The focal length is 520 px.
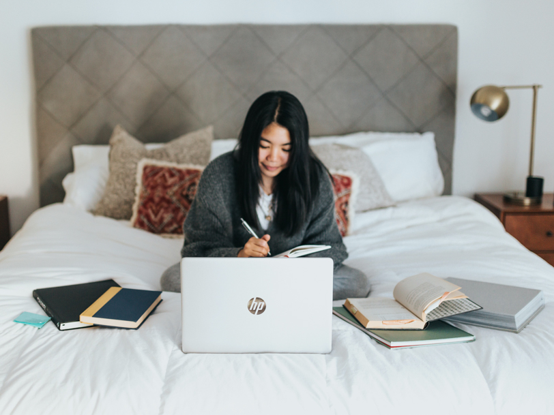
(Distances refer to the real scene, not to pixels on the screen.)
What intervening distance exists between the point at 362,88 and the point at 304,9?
50cm

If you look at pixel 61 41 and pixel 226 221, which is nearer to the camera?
pixel 226 221

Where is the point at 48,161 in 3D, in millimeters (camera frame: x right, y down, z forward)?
(-1192, -238, 2649)

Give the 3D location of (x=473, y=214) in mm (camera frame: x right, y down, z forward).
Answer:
(856, 30, 2356)

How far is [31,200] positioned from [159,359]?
2.01 metres

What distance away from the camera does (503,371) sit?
3.49 feet

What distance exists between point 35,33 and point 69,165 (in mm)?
680

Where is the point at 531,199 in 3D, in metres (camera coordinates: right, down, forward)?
(1.21, -0.04, 2.58)

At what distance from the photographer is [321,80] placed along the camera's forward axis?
8.94ft

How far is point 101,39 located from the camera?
8.51 feet

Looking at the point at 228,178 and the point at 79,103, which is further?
the point at 79,103

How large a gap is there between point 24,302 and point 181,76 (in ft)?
5.32

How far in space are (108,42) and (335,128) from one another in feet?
4.08

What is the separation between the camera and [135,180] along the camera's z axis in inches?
92.3

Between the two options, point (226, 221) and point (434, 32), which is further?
point (434, 32)

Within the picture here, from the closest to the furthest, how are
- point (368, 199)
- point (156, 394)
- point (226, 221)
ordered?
point (156, 394)
point (226, 221)
point (368, 199)

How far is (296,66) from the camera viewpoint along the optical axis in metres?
2.70

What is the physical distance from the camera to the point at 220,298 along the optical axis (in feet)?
3.46

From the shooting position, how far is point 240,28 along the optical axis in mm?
2650

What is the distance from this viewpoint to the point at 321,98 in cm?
274

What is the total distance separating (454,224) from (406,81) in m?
0.89

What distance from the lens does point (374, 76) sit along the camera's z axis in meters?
2.75

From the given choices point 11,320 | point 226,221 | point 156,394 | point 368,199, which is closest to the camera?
point 156,394
